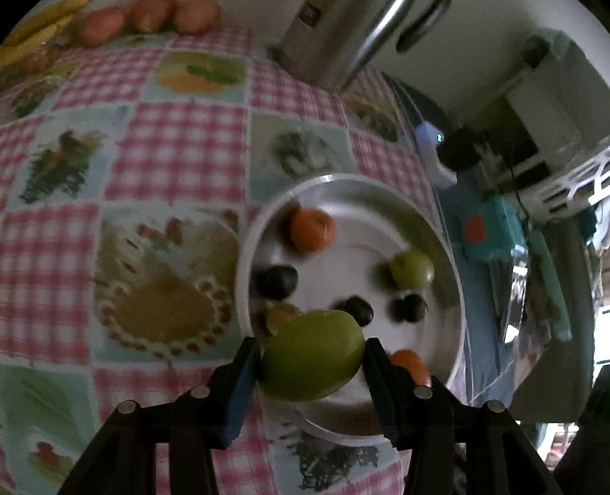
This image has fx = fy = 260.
Between the spot at <217, 478> and the spot at <219, 69>, the object deeper in the scene is the spot at <219, 69>.
The distance of the spot at <486, 175> from the spot at <302, 214> is about fifty-three centimetres.
In this image, the depth of the spot at <452, 303> is roughly twenty-four centimetres.
In camera coordinates, the spot at <155, 120> has a depth of twenty centimetres.
The spot at <302, 214> sits nineteen centimetres from the camera.
